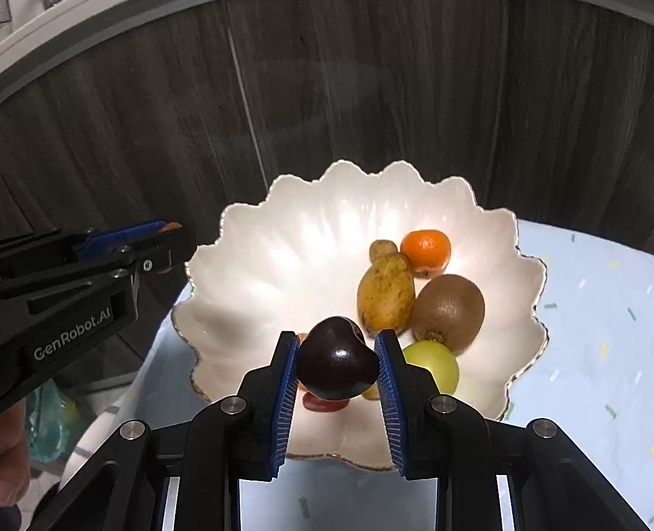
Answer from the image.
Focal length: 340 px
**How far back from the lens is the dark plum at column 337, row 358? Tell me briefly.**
Somewhere near 10.6 cm.

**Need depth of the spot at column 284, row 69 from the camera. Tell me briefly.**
I'd say 38.8 cm.

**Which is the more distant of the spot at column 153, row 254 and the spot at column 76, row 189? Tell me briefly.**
The spot at column 76, row 189 is deeper.

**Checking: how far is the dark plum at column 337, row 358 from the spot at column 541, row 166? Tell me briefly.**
It's about 55.9 cm.

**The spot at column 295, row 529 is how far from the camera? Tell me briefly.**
It's 18.2 cm away.

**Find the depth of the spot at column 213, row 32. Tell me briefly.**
32.5 cm, roughly.

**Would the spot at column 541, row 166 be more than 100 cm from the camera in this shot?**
No

